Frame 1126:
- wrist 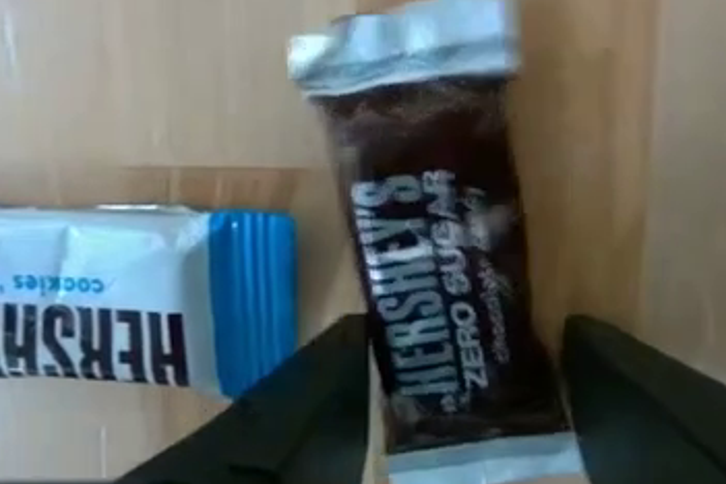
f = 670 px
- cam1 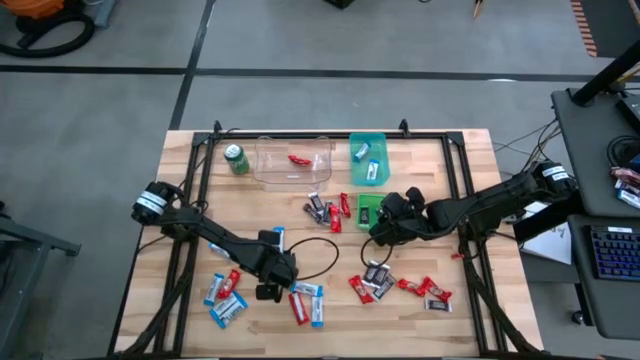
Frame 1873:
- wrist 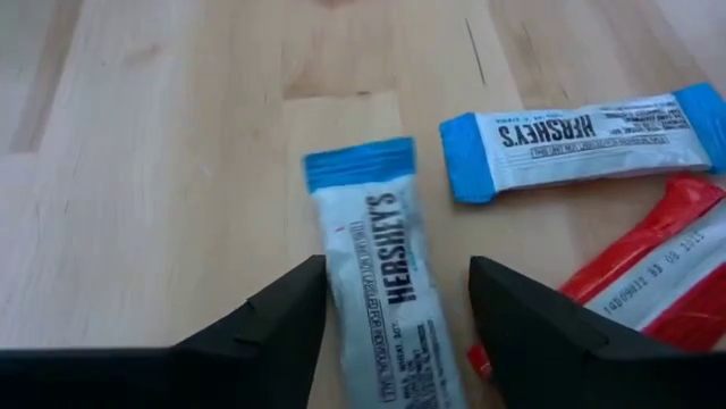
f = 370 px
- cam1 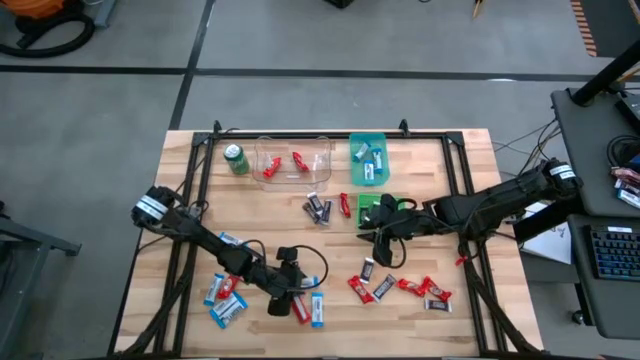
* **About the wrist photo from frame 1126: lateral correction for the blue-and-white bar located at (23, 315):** Left.
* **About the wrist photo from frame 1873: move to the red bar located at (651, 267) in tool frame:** 6.4 cm right, then 0.8 cm up, then 1.3 cm back.
